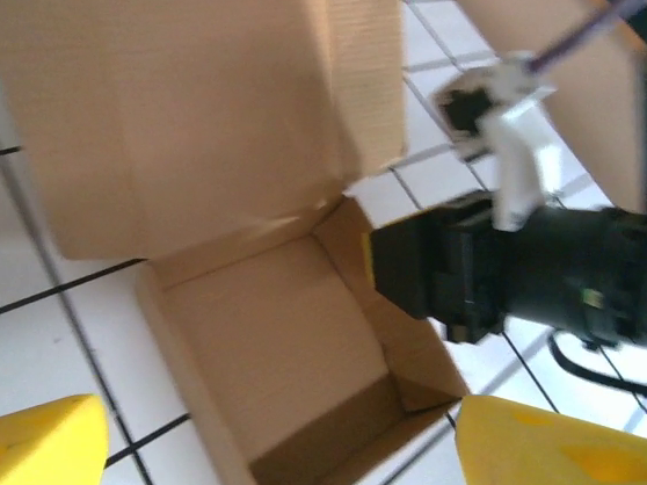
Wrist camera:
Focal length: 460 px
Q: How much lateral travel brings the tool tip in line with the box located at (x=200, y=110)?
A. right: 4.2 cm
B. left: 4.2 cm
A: B
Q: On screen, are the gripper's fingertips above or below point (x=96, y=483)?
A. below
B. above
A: B
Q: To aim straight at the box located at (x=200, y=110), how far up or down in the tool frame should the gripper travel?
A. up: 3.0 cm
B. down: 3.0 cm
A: A
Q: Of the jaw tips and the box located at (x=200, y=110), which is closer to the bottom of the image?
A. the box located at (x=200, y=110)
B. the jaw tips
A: B
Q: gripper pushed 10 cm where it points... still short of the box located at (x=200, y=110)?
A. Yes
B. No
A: A
